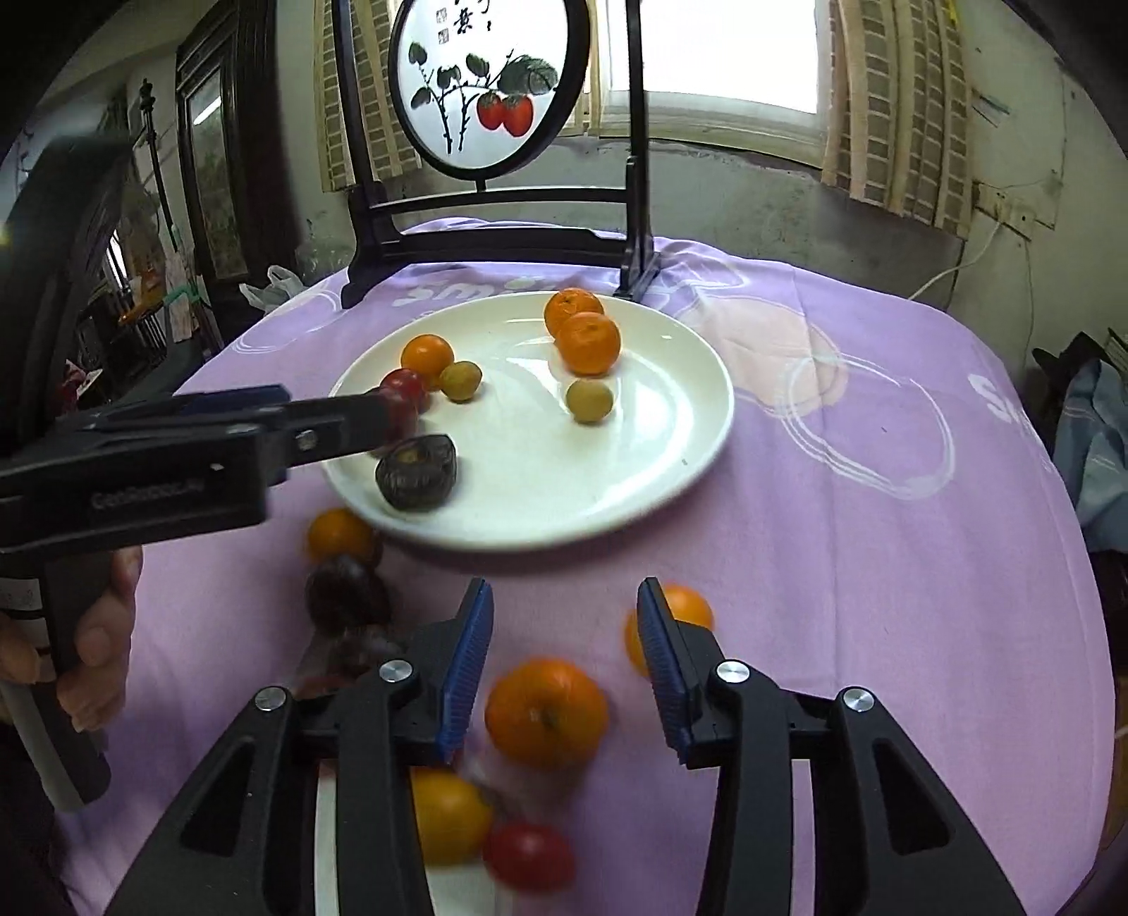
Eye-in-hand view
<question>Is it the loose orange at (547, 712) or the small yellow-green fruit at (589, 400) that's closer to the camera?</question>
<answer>The loose orange</answer>
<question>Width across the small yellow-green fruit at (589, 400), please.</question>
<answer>2.9 cm</answer>
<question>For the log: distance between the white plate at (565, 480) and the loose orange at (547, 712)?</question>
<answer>12.9 cm</answer>
